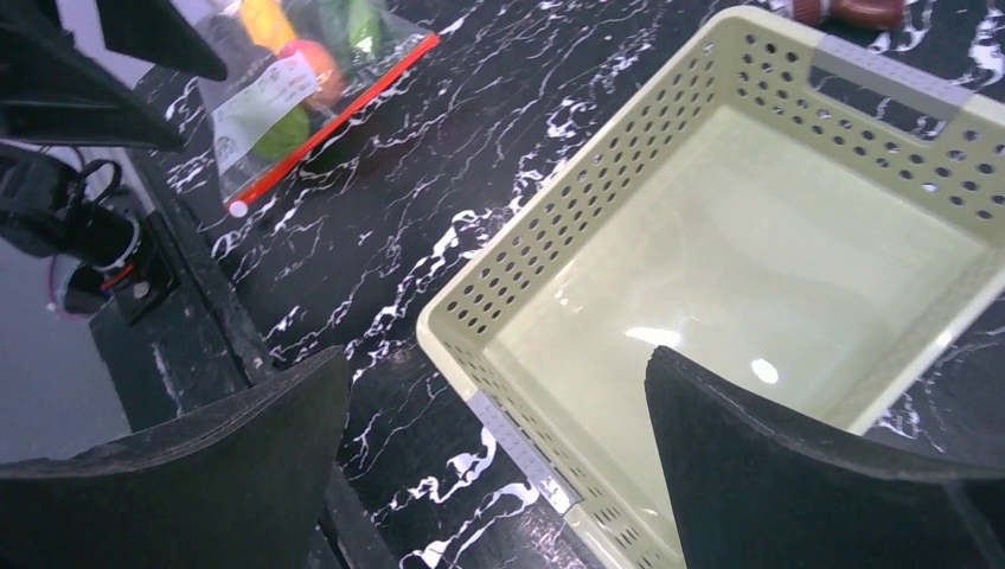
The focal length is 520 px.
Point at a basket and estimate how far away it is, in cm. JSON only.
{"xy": [759, 234], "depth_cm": 34.8}
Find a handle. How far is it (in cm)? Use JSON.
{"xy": [936, 97], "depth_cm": 26.2}
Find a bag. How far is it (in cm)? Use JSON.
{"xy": [315, 53], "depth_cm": 49.0}
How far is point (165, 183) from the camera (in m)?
0.604
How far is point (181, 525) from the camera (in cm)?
7.1
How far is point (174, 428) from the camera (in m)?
0.086
